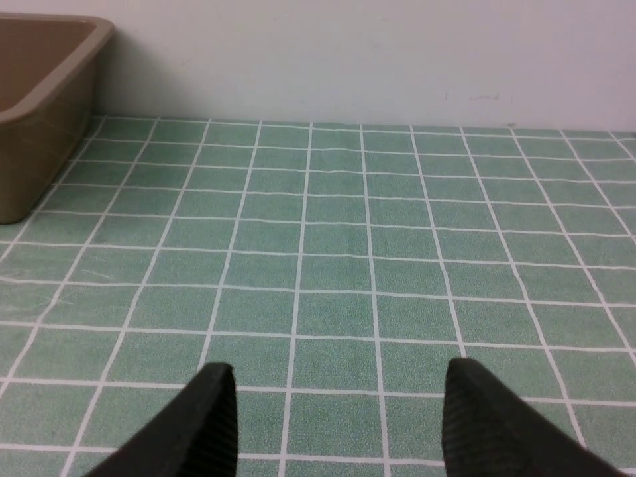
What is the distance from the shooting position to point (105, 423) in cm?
28.8

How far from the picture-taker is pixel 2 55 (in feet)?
1.750

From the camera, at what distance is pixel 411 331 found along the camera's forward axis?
34.4 centimetres

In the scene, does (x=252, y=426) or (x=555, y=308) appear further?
(x=555, y=308)

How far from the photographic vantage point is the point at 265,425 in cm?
28.8

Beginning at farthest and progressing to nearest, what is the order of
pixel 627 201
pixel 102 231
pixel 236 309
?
pixel 627 201 > pixel 102 231 > pixel 236 309

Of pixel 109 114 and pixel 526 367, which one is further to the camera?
pixel 109 114

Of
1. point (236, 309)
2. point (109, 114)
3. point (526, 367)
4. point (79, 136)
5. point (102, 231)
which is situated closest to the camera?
point (526, 367)

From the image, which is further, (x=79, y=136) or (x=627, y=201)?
(x=79, y=136)

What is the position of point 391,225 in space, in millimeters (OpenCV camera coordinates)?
(54, -9, 435)

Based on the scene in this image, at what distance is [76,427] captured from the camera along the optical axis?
0.937 feet

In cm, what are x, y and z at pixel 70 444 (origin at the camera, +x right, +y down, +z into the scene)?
(-11.4, 9.5, 27.8)

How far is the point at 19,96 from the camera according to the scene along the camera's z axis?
55.1cm

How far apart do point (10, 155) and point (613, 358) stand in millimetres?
378

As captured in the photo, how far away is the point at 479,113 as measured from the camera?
0.573 metres

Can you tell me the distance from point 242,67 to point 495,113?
242 mm

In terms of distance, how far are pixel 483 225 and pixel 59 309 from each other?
0.290 meters

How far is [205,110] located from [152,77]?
0.056 m

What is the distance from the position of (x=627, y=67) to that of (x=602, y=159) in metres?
0.091

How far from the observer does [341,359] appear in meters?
0.325

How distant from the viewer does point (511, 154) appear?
1.741 feet

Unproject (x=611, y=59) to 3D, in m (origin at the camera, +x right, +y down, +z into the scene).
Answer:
(0.261, -0.159, 0.539)

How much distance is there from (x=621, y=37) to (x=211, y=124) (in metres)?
0.374
